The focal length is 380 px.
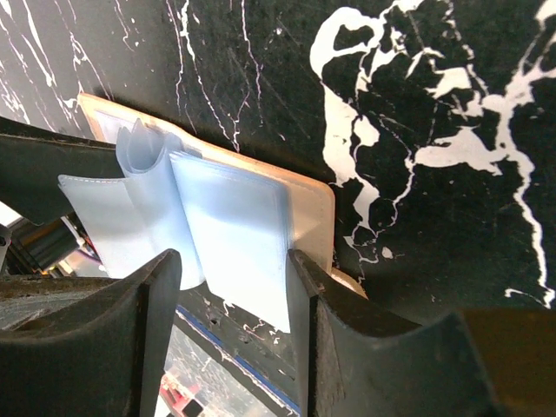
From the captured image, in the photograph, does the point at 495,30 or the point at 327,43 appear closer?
the point at 495,30

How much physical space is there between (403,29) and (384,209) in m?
0.051

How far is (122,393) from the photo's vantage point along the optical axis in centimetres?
7.8

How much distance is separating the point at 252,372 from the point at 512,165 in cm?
27.8

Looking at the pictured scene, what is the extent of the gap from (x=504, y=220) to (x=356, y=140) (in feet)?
0.135

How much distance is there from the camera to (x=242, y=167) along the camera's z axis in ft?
0.469

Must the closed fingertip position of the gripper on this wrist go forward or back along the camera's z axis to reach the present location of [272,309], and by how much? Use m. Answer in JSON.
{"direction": "forward", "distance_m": 0.043}

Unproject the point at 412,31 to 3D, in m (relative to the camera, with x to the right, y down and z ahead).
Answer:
(0.028, -0.038, 0.082)

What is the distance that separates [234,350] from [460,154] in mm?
269

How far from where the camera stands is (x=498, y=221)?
9.5 centimetres

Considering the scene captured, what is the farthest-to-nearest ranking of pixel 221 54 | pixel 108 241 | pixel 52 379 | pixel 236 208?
pixel 108 241 > pixel 236 208 > pixel 221 54 > pixel 52 379

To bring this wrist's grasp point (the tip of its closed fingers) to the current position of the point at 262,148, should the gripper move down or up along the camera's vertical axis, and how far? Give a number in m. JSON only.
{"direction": "up", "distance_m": 0.041}

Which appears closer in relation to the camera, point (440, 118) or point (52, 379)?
point (52, 379)

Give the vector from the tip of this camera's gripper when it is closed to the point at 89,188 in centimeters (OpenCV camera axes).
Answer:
(-7.1, -2.9, 2.6)

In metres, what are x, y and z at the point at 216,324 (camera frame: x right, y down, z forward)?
(-0.050, 0.094, 0.300)

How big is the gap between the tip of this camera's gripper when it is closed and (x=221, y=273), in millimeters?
55

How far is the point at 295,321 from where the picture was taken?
111 millimetres

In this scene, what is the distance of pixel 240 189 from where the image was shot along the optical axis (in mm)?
147

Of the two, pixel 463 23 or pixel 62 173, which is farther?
pixel 62 173

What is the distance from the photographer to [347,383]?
0.201 feet

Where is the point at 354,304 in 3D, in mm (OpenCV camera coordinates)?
(17, 22, 88)

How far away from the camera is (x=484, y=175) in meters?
0.091

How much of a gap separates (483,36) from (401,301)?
90 millimetres

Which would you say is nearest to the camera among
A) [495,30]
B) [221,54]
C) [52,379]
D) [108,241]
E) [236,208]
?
[52,379]

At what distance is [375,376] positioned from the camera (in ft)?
0.176

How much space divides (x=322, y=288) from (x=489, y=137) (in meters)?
0.052

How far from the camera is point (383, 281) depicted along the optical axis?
0.444 ft
